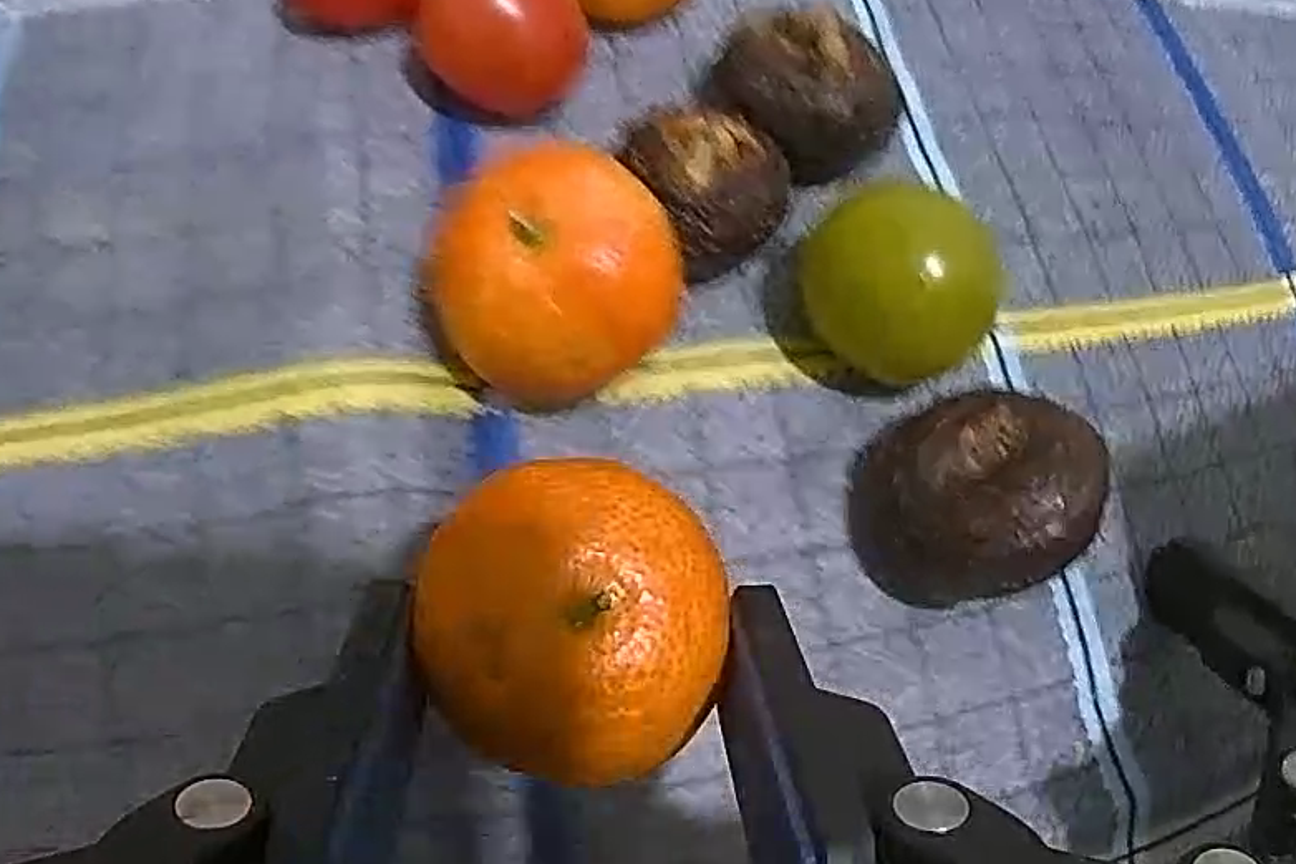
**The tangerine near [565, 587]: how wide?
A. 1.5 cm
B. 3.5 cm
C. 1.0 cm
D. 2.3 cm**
B.

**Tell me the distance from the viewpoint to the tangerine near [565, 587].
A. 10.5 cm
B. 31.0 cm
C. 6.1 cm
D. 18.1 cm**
A.

